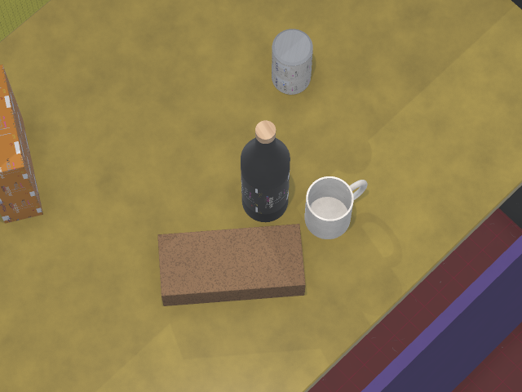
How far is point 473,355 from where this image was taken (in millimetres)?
3005

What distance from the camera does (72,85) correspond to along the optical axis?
8.544 feet

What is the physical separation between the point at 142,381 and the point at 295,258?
30.9 cm

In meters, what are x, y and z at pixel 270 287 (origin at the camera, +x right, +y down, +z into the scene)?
(0.015, 0.144, 2.423)

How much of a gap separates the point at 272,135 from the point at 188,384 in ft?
1.455

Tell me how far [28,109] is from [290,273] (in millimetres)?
535

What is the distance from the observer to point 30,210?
2493mm

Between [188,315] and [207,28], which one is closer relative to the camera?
[188,315]

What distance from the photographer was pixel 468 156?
2.560m

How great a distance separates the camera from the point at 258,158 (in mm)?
2313

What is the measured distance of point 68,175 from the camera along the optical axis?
2.548 meters

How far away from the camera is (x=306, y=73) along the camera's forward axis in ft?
8.330

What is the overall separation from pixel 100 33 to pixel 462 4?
0.621 metres

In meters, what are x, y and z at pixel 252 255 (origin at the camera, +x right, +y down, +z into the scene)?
(-0.014, 0.093, 2.439)

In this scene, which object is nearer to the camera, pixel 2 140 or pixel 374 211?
pixel 2 140

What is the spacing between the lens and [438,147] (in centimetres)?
256.6
